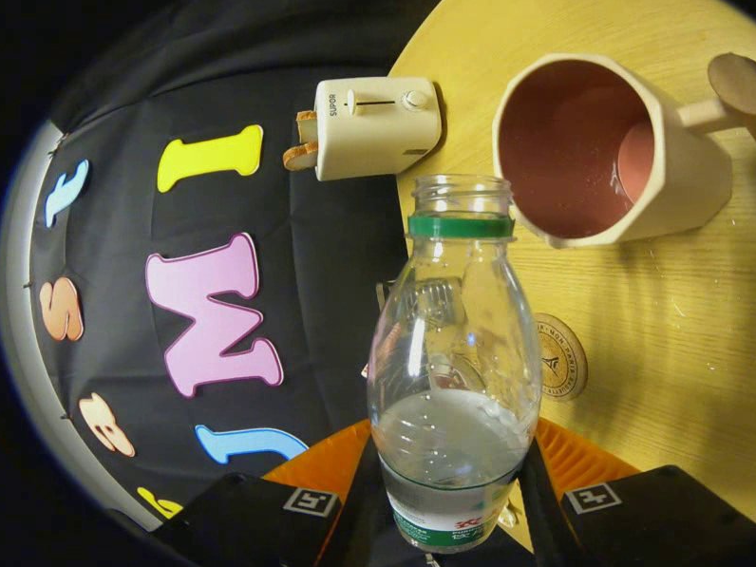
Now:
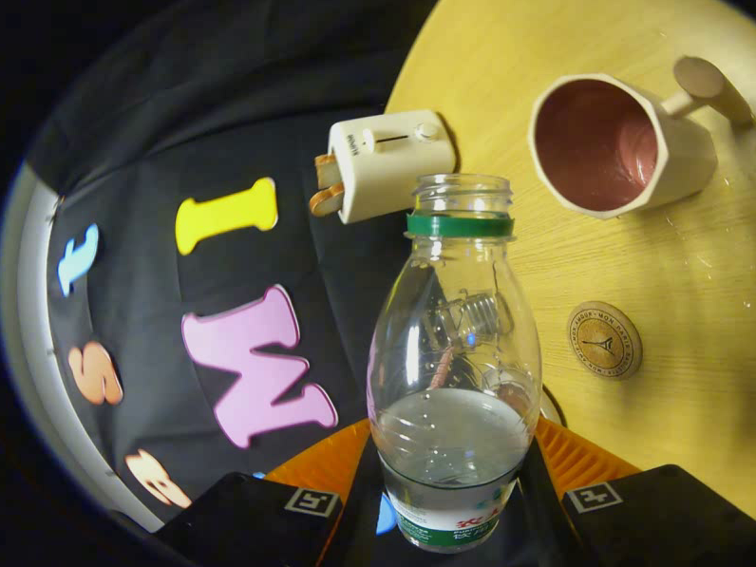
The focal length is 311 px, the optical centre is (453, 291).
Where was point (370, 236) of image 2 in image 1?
[347, 195]
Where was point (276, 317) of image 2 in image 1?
[238, 266]
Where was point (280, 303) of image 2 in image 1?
[244, 251]
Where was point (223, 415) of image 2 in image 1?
[173, 361]
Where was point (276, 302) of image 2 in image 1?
[241, 250]
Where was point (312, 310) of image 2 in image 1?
[275, 262]
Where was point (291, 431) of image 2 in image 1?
[235, 384]
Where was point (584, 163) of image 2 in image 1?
[563, 167]
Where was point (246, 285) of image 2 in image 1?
[214, 229]
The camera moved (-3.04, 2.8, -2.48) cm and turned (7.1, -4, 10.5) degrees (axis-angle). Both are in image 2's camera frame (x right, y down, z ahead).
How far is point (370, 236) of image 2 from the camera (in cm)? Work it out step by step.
In image 1: (347, 195)
Lens distortion: too large to triangulate
Depth by eye ≈ 68.1 cm
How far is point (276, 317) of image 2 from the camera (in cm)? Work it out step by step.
In image 1: (238, 266)
Lens distortion: too large to triangulate
Depth by eye ≈ 58.3 cm
